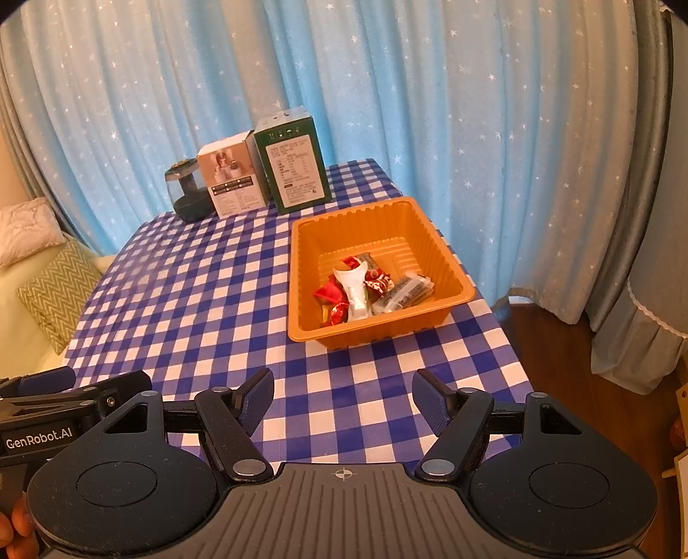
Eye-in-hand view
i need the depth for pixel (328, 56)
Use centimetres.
70 centimetres

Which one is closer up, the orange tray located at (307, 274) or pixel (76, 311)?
the orange tray located at (307, 274)

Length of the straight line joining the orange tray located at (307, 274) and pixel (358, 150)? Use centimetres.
60 centimetres

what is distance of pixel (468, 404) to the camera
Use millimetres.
83 millimetres

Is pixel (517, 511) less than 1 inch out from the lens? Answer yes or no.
no

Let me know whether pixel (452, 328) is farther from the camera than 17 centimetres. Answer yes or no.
yes

